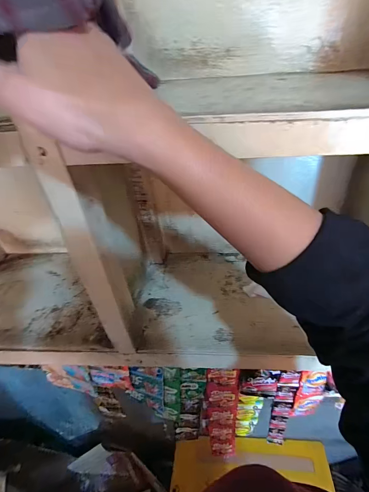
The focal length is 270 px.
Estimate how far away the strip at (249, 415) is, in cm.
84.5
